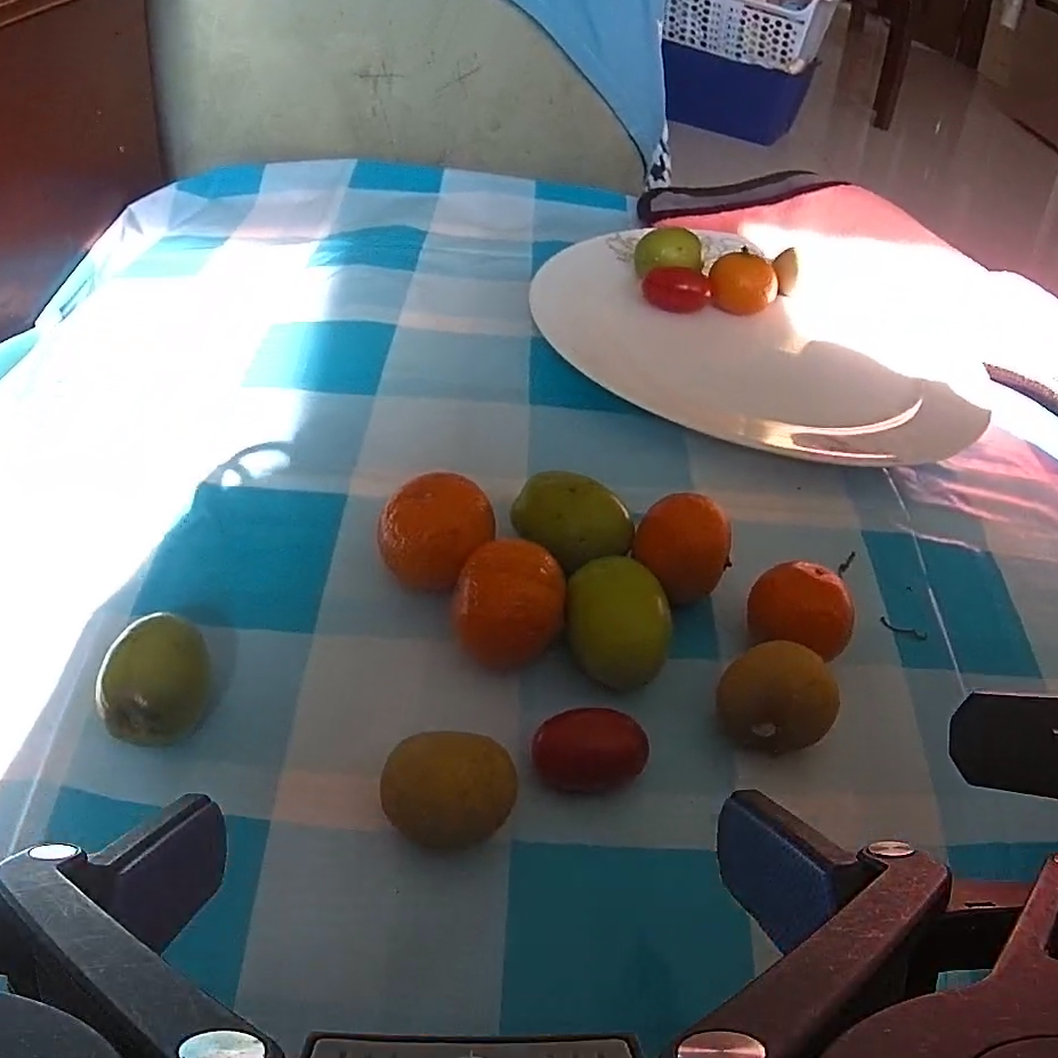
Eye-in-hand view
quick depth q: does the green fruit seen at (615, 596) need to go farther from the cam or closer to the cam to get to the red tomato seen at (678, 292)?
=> farther
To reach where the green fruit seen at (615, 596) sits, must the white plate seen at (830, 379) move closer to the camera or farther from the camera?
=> closer
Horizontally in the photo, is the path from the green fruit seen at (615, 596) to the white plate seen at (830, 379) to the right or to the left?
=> right
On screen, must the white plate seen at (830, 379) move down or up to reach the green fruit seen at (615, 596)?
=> down
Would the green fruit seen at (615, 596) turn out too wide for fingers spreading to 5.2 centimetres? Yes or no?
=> no
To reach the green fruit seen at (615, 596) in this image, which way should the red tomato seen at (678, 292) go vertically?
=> down
